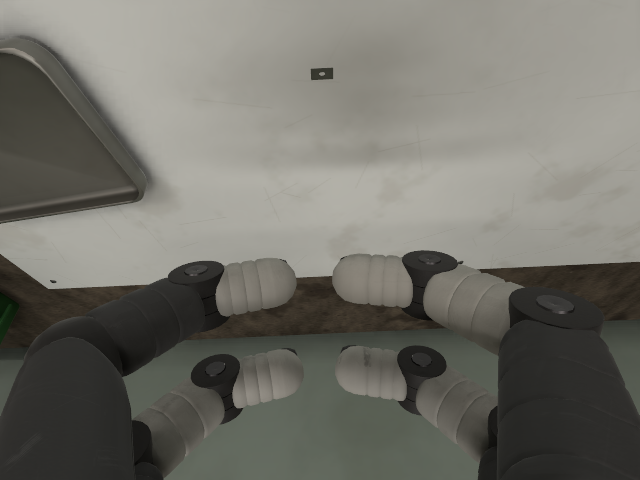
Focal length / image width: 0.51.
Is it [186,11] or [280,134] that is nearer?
[186,11]

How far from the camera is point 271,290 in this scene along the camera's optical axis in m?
0.102

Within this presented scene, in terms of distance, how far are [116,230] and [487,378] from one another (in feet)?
1.591

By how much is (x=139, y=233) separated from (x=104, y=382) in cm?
27.2

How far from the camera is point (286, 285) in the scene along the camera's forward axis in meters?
0.104

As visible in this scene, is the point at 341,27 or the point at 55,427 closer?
the point at 55,427

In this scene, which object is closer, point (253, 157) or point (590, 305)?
point (590, 305)

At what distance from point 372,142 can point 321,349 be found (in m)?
0.351

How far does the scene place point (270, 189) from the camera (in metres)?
0.265

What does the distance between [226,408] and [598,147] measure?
0.293 metres

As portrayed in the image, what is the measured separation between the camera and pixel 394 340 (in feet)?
1.652

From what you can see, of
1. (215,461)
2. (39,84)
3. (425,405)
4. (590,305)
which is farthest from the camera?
(215,461)

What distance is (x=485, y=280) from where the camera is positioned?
0.284ft

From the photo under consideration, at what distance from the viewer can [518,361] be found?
0.206ft

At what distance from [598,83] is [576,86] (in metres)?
0.013

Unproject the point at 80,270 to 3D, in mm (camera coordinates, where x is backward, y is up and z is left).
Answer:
(-344, -31, 243)

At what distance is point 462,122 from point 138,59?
0.198 metres

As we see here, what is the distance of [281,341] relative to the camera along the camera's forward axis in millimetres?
508

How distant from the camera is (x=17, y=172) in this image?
0.784 feet

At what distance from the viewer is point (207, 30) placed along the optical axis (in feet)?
0.577

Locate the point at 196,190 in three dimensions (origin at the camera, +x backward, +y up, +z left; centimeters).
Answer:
(-26.4, 3.8, 9.6)

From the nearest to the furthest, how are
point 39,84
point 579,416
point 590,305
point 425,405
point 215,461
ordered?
point 579,416
point 590,305
point 425,405
point 39,84
point 215,461

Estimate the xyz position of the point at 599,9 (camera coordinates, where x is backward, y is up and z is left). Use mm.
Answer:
(-174, 118, -144)
